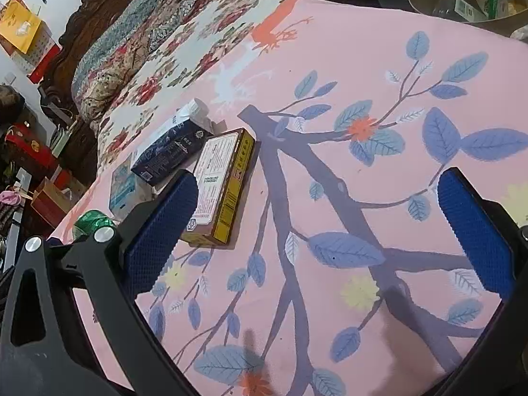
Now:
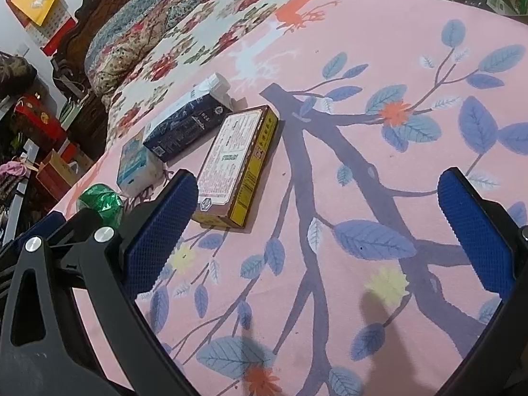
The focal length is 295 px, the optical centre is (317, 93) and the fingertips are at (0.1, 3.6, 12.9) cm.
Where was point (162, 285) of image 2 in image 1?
[158, 301]
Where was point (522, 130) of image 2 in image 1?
[485, 137]
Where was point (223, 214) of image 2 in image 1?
[208, 233]
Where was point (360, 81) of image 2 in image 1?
[329, 99]
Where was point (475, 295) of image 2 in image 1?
[444, 298]
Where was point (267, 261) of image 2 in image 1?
[251, 274]
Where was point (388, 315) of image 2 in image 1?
[362, 319]
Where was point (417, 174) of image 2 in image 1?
[383, 186]
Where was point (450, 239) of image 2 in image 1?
[418, 246]
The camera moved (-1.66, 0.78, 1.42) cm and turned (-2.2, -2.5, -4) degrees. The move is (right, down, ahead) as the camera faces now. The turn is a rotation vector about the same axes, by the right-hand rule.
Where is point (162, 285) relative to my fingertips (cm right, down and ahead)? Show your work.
In image 1: (158, 301)
Lens distortion: too large to triangulate
Depth by eye ~ 20.4 cm
Right of the camera ~ -14.6 cm
Down from the camera ~ 18.0 cm
Offset = (right, down, depth) - fingertips = (-14.6, 18.0, 20.4) - (0.1, 3.6, 12.9) = (-14.7, 14.4, 7.5) cm
Between the fingers? no
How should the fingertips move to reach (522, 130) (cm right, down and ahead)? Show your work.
In image 1: (485, 137)
Lens distortion: too large to triangulate
Depth by eye ~ 17.1 cm
Right of the camera ~ 14.5 cm
Down from the camera ~ 2.6 cm
Offset = (right, down, depth) - fingertips = (14.5, 2.6, 17.1) - (0.1, 3.6, 12.9) = (14.4, -1.0, 4.2) cm
Between the fingers? no
